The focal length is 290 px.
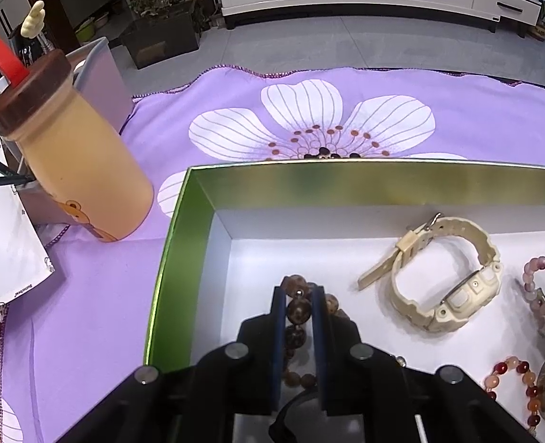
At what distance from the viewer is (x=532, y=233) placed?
152mm

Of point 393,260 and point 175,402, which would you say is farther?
point 393,260

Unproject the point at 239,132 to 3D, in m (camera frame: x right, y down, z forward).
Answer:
(-0.029, -0.077, 0.245)

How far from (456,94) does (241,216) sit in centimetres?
25.7

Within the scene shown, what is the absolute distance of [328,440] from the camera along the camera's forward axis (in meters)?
0.121

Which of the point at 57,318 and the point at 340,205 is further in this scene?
the point at 57,318

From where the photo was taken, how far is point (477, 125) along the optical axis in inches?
8.52

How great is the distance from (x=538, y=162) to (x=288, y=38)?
134.0cm

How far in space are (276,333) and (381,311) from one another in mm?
87

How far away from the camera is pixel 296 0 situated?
3.926 ft

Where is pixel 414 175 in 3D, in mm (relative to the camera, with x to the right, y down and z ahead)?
(64, -21, 121)

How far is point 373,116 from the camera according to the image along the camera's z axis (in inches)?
9.23

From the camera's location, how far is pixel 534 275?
138mm

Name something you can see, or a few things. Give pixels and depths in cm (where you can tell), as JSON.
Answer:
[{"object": "tan bottle", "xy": [73, 161], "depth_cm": 14.8}, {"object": "brown bead bracelet", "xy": [299, 309]}, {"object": "cream watch", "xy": [444, 273], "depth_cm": 15.5}, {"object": "green box", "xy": [175, 232], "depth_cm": 11.6}]

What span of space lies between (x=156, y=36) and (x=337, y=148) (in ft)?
4.796

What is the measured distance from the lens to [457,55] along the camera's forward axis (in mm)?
1043

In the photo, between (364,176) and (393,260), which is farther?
(393,260)

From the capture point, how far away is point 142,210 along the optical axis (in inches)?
8.29
